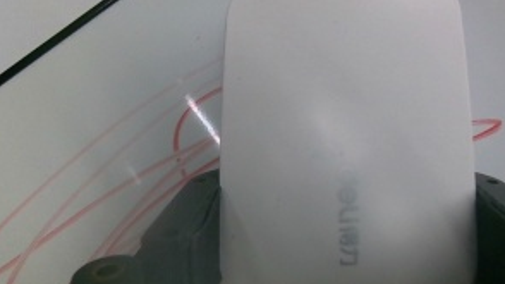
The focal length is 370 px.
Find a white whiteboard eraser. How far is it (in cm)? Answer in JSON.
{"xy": [349, 157], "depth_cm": 8.5}
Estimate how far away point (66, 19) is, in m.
0.28
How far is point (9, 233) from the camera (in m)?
0.12
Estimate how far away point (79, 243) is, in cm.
11.9
